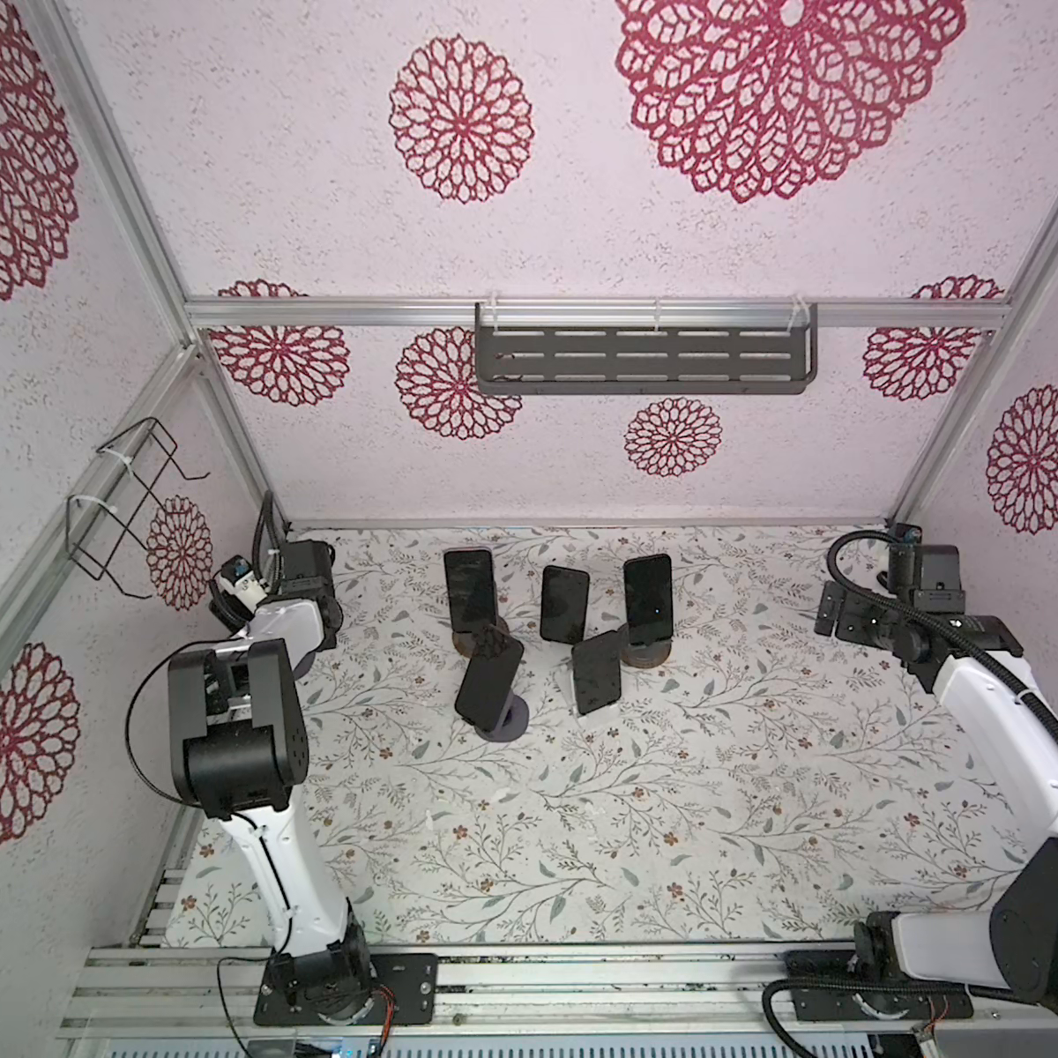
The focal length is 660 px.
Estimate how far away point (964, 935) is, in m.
0.557
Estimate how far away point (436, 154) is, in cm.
81.1
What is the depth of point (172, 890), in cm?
83.9
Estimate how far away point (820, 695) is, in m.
1.009
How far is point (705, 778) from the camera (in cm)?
92.4
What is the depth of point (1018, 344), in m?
0.966
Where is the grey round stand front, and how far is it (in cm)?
(514, 718), 98.4 cm
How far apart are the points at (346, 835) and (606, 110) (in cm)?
96.0
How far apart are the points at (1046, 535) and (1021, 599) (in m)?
0.099
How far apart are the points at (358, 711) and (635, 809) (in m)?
0.433
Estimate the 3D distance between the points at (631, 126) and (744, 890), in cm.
95.0
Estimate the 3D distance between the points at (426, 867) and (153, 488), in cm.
59.7
